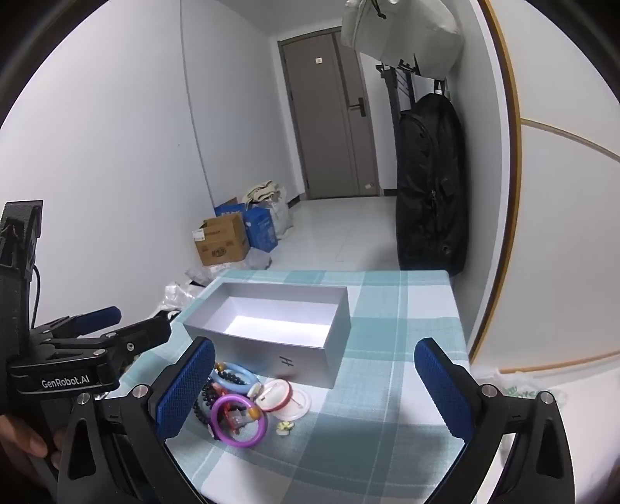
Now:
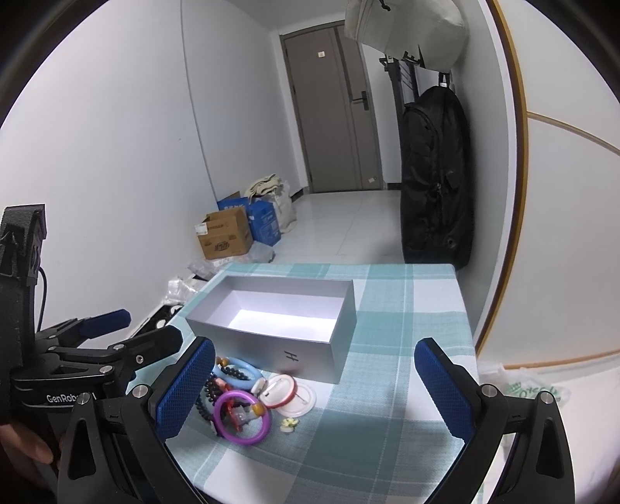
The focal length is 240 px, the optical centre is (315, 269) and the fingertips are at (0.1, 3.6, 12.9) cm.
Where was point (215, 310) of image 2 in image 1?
[212, 316]
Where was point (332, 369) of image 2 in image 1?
[326, 374]
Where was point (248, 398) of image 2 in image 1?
[245, 402]
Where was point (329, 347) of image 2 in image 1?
[324, 353]
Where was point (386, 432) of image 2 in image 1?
[381, 435]
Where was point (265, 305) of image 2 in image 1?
[261, 311]
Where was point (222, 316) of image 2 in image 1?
[218, 322]
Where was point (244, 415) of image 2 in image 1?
[240, 419]
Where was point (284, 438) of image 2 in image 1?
[280, 441]
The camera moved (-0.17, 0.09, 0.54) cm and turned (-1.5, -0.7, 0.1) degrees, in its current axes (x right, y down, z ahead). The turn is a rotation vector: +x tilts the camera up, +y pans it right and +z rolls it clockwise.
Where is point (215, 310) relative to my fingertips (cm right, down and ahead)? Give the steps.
Same point in image 1: (212, 316)
Lens distortion: small
With the camera's turn undone = (212, 316) rotated by (1.5, 0.7, -0.1) degrees = (216, 309)
Disparity in x = 216 - 215 = 1 px, too small to triangulate
Estimated depth ≈ 30.3 cm
Right of the camera ≈ -13.7 cm
Down from the camera ≈ 5.6 cm
From the fingertips = (right, down, depth) - fingertips = (-13.7, 5.6, 30.3) - (0.1, 3.6, 12.9) = (-13.8, 2.0, 17.4) cm
Would closing now pinch that exact spot? no
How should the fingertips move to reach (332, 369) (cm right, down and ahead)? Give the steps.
Same point in image 1: (326, 374)
Lens distortion: small
With the camera's turn undone = (326, 374) rotated by (1.5, 0.7, -0.1) degrees = (329, 367)
Disparity in x = 329 - 332 = -3 px, too small to triangulate
Estimated depth ≈ 20.6 cm
Right of the camera ≈ 1.5 cm
Down from the camera ≈ 9.2 cm
From the fingertips = (right, down, depth) - fingertips = (1.5, 9.2, 20.6) - (0.1, 3.6, 12.9) = (1.4, 5.6, 7.7) cm
Would closing now pinch that exact spot? no
